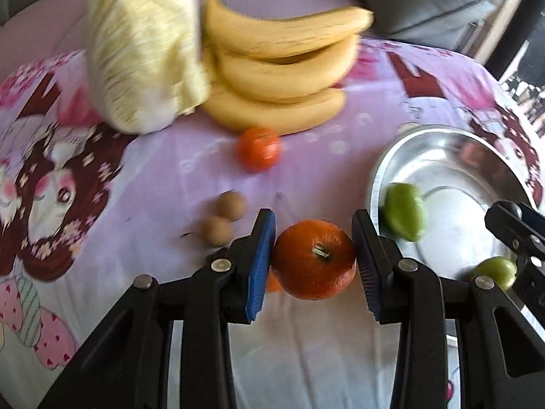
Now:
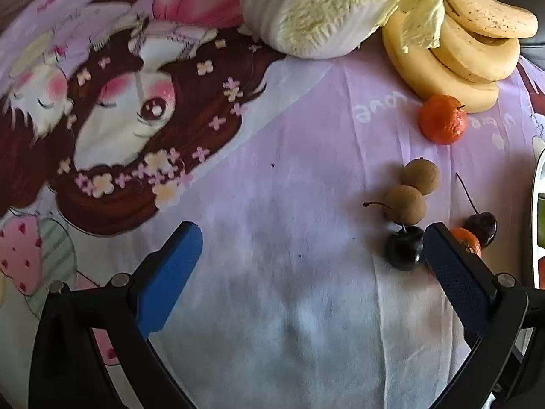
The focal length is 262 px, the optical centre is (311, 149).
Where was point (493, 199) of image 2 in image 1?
[328, 204]
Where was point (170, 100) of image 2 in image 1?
[72, 187]
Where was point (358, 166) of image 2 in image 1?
[182, 208]
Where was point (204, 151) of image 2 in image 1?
[92, 218]
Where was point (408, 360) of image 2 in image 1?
[250, 357]
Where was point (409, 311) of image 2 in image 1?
hidden
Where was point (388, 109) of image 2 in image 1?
[208, 156]
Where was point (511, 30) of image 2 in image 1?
[322, 39]
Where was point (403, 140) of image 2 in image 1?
[223, 178]
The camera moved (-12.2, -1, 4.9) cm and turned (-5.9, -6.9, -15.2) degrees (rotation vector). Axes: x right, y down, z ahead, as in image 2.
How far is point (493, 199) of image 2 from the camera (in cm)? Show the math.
In image 1: (328, 204)
Lens distortion: too large to triangulate
Estimated depth ≈ 18.3 cm
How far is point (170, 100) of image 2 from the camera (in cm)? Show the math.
In image 1: (72, 187)
Lens distortion: too large to triangulate
Estimated depth ≈ 16.2 cm
